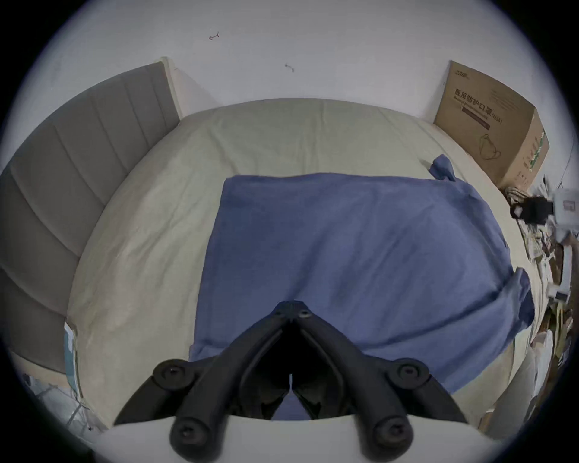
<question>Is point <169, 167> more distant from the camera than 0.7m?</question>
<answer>no</answer>
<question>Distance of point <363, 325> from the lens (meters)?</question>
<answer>0.156</answer>
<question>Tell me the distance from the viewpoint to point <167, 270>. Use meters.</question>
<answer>0.193</answer>
